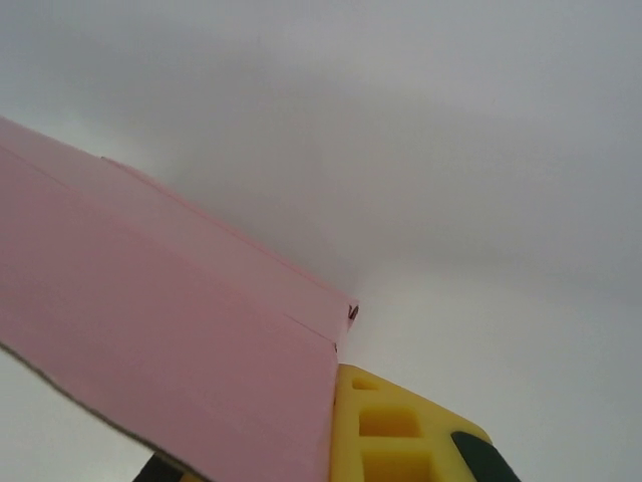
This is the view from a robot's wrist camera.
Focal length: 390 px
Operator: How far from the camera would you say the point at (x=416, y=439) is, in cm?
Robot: 6.5
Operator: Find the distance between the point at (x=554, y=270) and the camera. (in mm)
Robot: 242
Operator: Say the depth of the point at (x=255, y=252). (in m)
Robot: 0.245
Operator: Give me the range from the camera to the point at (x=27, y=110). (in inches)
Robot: 11.2
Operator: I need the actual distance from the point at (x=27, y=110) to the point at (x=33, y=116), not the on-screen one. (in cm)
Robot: 0.7
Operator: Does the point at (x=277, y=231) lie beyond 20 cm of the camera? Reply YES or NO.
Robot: YES
